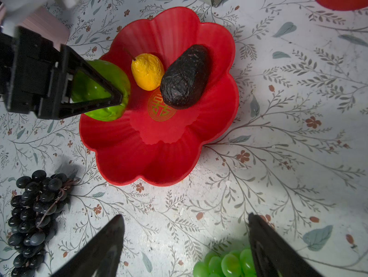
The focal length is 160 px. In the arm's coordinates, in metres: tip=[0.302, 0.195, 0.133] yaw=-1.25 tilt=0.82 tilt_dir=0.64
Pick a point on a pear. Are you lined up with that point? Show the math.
Pear: at (147, 72)
Where the gripper would land if lowered straight down: (215, 202)
Error right in the picture ≈ -0.084 m
Error up in the picture ≈ 0.175 m
Picture right, in the arm's axes = (cos(yaw), sin(yaw)) = (cos(-1.25), sin(-1.25)) = (0.315, -0.949)
Picture up, in the arm's axes = (-sin(yaw), cos(yaw)) = (0.949, 0.315)
Move = error right × picture right + error up × picture up = -0.084 × (0.315, -0.949) + 0.175 × (0.949, 0.315) = (0.140, 0.135) m
New position = tip + move = (0.302, 0.195) + (0.140, 0.135) = (0.442, 0.330) m
Distance to move = √(0.140² + 0.135²) = 0.194 m
Lined up (within 0.02 m)? 0.194 ≥ 0.02, so no
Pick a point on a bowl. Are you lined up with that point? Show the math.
Bowl: at (157, 165)
Where the gripper would land if lowered straight down: (215, 202)
Error right in the picture ≈ -0.073 m
Error up in the picture ≈ 0.045 m
Picture right, in the arm's axes = (cos(yaw), sin(yaw)) = (cos(-1.25), sin(-1.25)) = (0.315, -0.949)
Picture up, in the arm's axes = (-sin(yaw), cos(yaw)) = (0.949, 0.315)
Move = error right × picture right + error up × picture up = -0.073 × (0.315, -0.949) + 0.045 × (0.949, 0.315) = (0.020, 0.083) m
New position = tip + move = (0.302, 0.195) + (0.020, 0.083) = (0.322, 0.278) m
Distance to move = √(0.020² + 0.083²) = 0.085 m
Lined up (within 0.02 m)? 0.085 ≥ 0.02, so no
